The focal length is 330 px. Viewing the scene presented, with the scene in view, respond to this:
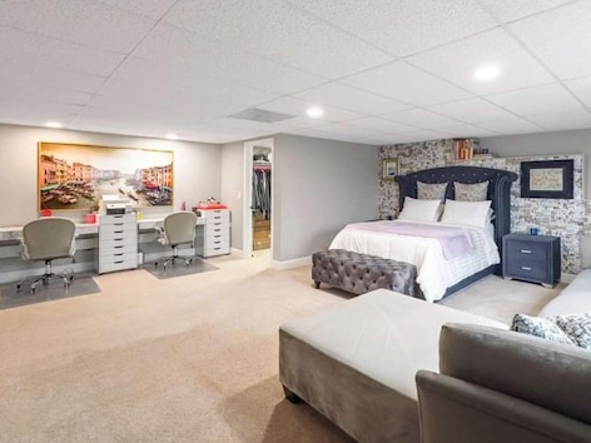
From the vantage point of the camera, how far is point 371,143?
6.10 metres

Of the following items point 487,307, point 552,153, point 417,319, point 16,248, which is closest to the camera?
point 417,319

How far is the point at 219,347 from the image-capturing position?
2.90 m

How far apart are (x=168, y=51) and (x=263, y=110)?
163 centimetres

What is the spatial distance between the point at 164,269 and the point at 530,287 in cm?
537

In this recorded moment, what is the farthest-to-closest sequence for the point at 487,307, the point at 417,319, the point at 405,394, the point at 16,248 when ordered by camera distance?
1. the point at 16,248
2. the point at 487,307
3. the point at 417,319
4. the point at 405,394

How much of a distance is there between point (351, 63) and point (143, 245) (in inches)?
203

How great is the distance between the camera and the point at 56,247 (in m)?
4.60

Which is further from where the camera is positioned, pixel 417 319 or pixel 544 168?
pixel 544 168

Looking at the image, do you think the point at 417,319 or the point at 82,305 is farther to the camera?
the point at 82,305

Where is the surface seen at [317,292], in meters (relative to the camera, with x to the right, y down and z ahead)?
(0.31, 0.88, 4.22)

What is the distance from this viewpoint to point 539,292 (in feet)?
12.6

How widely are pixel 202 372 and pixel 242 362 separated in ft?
0.94

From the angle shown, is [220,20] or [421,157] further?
[421,157]

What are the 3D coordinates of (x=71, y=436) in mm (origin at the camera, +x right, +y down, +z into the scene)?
(-1169, 1135, 2009)

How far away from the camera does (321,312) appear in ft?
7.55

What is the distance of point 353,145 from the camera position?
6153mm

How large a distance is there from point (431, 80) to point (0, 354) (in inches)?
157

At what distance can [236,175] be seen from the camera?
6.45 m

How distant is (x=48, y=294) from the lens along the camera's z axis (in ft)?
14.7

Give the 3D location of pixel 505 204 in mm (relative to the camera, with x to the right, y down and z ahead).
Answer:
(3278, -268, 4688)

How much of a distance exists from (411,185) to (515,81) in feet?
12.2

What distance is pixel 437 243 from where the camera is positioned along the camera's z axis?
3.63m
